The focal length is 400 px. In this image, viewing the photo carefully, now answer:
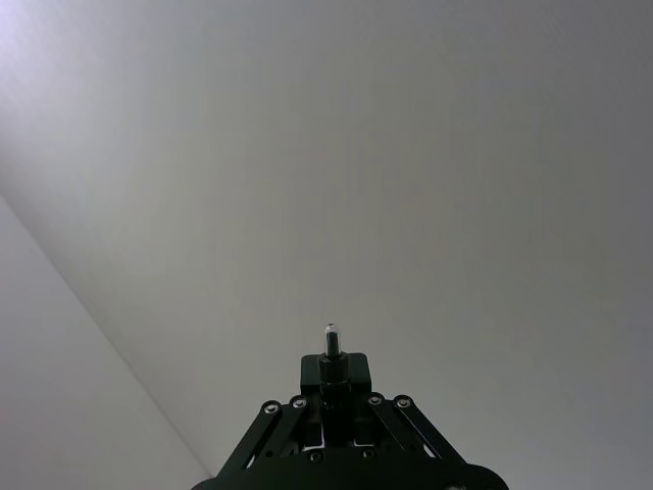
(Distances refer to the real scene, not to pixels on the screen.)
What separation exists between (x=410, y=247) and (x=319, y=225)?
0.08 metres

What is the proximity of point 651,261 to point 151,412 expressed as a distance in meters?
0.83

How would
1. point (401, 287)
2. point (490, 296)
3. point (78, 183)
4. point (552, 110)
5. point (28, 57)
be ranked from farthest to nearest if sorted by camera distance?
point (78, 183) → point (28, 57) → point (401, 287) → point (490, 296) → point (552, 110)

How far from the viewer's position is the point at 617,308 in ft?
0.80

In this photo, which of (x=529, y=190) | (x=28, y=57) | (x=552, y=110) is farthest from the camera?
(x=28, y=57)

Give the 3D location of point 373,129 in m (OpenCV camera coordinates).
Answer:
(0.035, -0.080, 0.278)

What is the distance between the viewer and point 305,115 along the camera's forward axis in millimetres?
302

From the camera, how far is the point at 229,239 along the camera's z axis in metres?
0.43

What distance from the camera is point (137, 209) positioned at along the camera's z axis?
503mm

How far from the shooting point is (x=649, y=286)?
0.753 feet

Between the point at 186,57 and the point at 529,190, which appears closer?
the point at 529,190

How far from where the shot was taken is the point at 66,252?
27.91 inches

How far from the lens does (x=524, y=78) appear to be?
21.5 centimetres

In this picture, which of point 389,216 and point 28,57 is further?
point 28,57

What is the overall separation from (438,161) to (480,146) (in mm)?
28

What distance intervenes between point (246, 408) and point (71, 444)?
33.5cm

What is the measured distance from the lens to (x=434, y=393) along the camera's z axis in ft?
1.21

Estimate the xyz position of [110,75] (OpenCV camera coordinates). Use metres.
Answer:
(-0.219, -0.175, 0.410)

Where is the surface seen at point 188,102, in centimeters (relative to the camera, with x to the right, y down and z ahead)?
(-12.4, -13.1, 36.6)

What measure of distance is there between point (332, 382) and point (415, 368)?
0.785 feet

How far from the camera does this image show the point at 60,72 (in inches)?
18.09

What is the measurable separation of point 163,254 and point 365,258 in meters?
0.30

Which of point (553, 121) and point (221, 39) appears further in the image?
point (221, 39)
